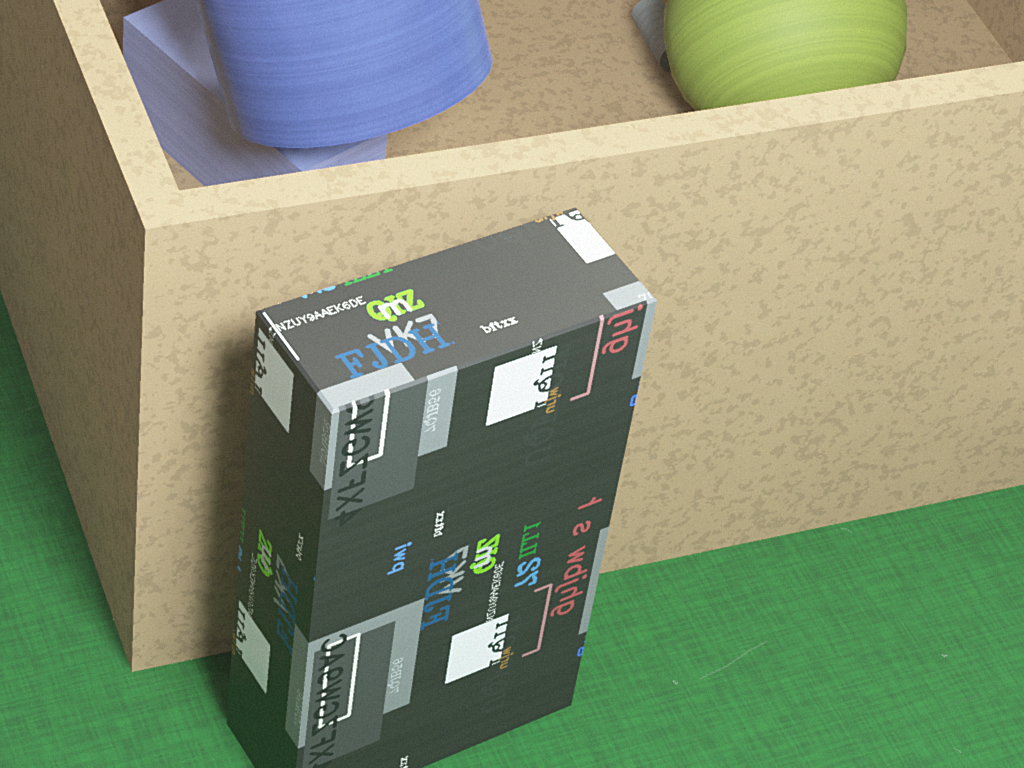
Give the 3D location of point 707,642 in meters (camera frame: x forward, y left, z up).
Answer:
(0.818, -0.058, -0.077)

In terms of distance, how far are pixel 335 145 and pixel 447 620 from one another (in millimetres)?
216

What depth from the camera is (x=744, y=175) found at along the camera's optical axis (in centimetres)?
72.8

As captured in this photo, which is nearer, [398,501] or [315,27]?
[398,501]

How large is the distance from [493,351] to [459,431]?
0.96 inches

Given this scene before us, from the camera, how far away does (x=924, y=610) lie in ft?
2.745

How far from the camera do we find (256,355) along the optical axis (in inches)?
26.38

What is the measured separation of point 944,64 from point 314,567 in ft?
1.428

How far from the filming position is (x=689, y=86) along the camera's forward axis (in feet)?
3.104

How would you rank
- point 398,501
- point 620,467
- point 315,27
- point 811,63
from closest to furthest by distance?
point 398,501 → point 620,467 → point 315,27 → point 811,63

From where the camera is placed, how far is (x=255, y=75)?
84.3 cm

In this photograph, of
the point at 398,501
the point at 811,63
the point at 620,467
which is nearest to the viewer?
the point at 398,501

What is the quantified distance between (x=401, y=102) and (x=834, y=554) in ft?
0.629

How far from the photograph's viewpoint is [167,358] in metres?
0.700

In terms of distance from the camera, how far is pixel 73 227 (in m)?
0.752

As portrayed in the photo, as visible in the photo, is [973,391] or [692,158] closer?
[692,158]

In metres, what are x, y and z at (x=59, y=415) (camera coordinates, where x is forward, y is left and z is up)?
(0.824, 0.135, -0.009)

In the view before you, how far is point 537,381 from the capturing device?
67.6 centimetres

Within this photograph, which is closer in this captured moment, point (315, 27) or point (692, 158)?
point (692, 158)

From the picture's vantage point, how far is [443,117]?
0.969 meters

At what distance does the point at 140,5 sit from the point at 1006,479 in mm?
353

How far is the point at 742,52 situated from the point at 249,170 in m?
0.169

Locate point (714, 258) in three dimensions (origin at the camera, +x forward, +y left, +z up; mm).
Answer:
(748, -55, 34)
